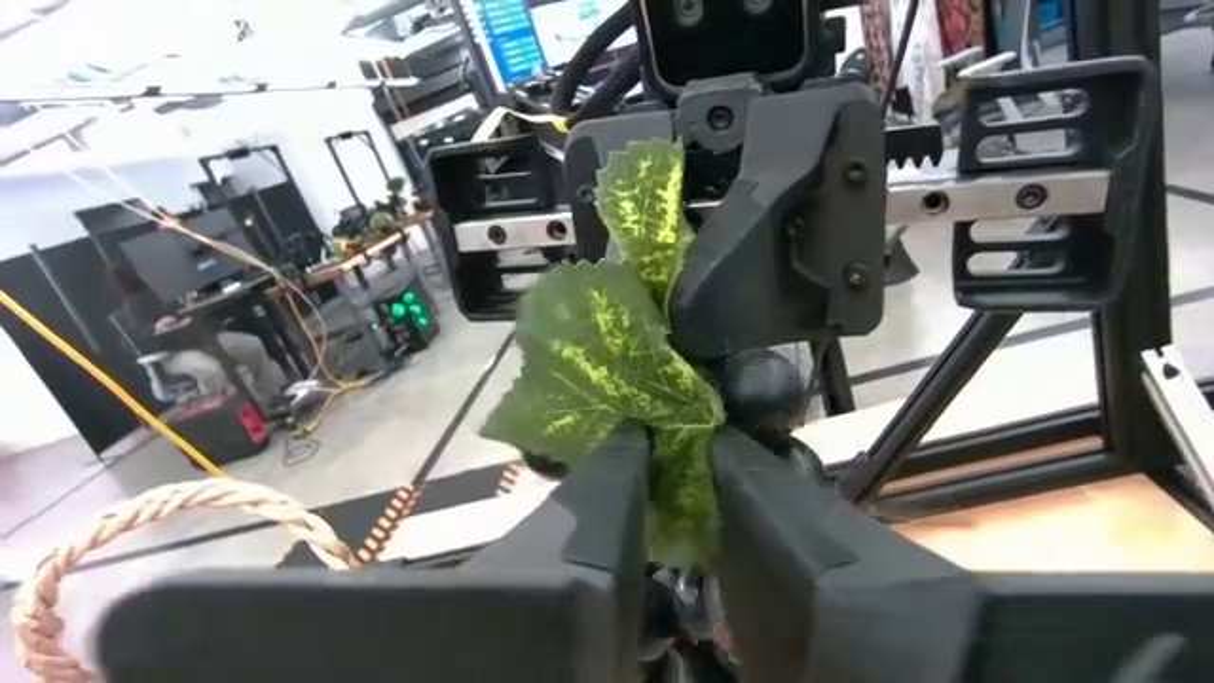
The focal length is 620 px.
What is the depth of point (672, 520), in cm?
10.4
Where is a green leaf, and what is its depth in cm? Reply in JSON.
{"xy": [642, 171], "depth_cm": 12.1}
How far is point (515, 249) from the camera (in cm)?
19.5
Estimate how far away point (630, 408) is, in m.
0.103
